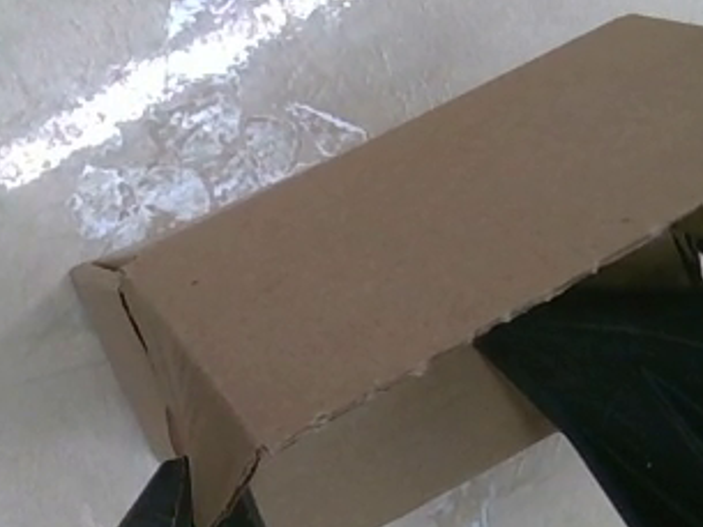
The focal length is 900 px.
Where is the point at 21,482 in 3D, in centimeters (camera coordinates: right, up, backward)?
(-9.2, -6.1, -23.8)

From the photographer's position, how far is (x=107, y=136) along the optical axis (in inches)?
9.59

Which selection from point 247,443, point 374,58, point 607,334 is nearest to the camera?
point 247,443

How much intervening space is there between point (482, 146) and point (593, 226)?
0.04 meters

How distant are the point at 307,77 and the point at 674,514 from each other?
0.16 meters

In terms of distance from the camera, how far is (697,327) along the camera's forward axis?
0.450 feet

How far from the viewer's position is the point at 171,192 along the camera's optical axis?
0.25 m

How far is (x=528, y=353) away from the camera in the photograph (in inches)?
6.54

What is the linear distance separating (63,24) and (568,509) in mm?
215

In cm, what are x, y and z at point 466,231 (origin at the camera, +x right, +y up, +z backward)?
(1.6, 0.4, -13.3)

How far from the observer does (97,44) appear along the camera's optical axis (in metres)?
0.24

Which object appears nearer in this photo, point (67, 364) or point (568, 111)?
point (568, 111)

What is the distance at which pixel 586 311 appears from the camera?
0.508 feet

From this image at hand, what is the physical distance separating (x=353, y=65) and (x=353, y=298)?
0.509 feet

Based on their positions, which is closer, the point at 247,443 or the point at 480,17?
the point at 247,443

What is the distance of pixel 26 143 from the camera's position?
23.6 centimetres

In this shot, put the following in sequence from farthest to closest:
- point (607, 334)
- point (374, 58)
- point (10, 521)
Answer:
1. point (374, 58)
2. point (10, 521)
3. point (607, 334)

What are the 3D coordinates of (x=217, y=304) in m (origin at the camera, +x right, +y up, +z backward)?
(-0.020, -0.006, -0.132)

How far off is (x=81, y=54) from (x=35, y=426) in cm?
10.3

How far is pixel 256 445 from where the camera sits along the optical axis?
103 millimetres

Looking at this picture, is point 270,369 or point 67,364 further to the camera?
point 67,364

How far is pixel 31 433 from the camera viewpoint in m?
0.24

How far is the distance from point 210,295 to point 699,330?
0.236ft
